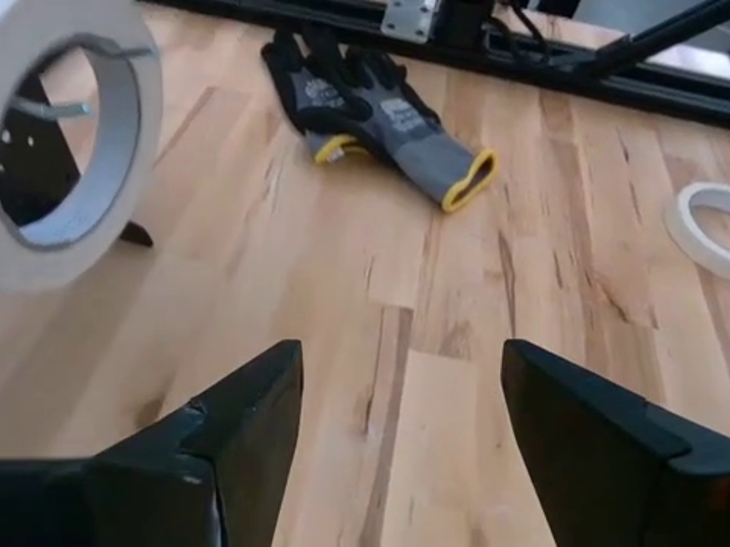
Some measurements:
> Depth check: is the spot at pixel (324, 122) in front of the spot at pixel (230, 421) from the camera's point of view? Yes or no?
no
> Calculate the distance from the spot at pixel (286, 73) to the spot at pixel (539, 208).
26.6 cm
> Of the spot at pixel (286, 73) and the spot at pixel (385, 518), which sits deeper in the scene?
the spot at pixel (286, 73)
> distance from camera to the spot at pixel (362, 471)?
26.3 cm
